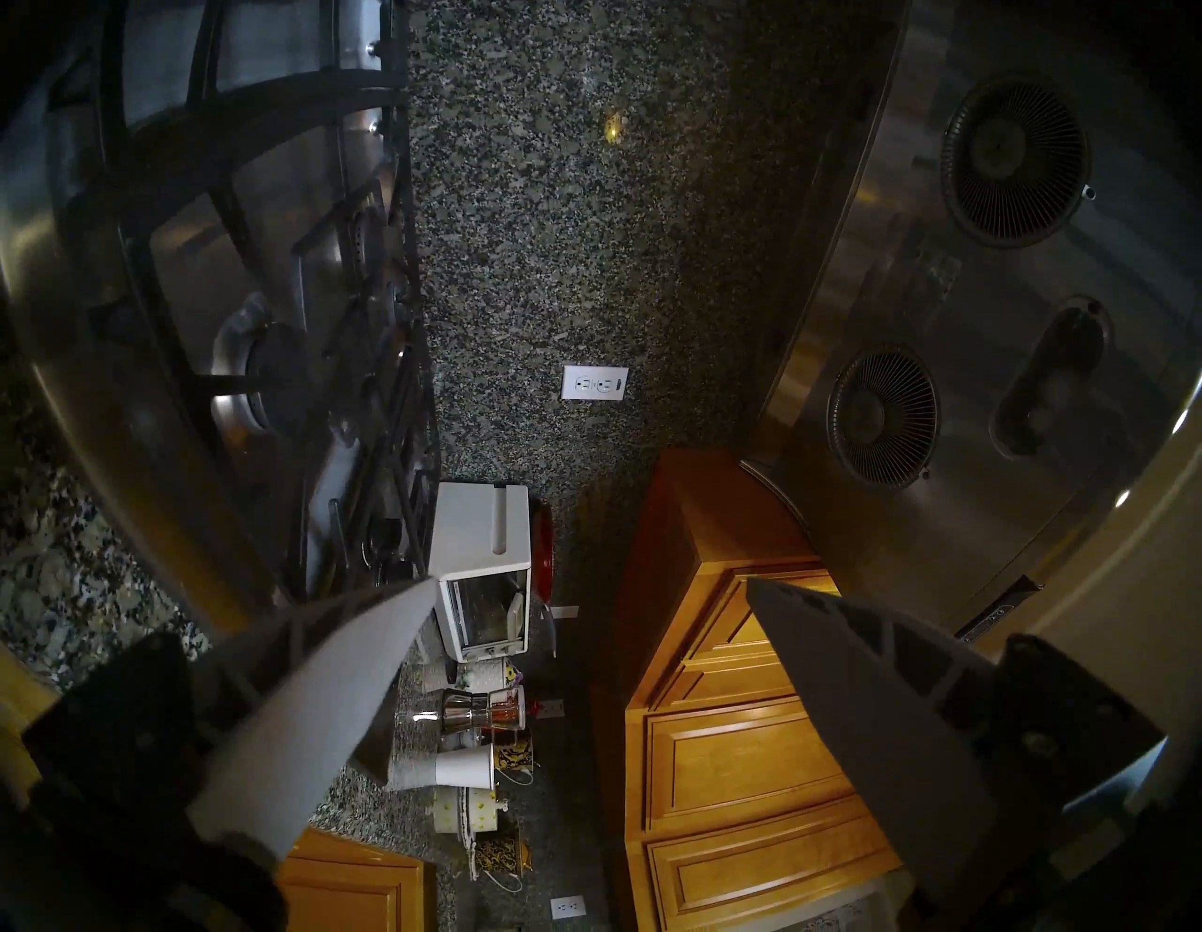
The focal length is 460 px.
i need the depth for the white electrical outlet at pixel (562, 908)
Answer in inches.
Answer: Looks like 49.5 inches.
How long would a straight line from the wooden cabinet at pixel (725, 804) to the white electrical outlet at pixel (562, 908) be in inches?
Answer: Roughly 25.7 inches.
